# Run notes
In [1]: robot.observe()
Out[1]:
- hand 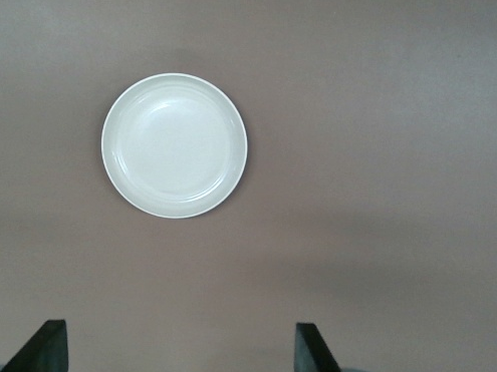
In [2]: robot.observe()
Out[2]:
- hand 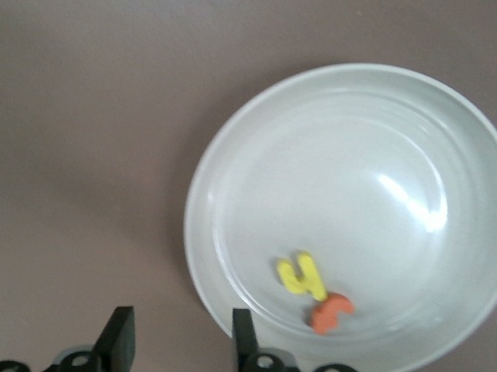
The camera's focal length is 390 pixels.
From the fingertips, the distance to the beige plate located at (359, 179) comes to 0.149 m.
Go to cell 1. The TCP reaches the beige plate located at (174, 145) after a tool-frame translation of 0.035 m to the left, 0.077 m up and 0.399 m forward.
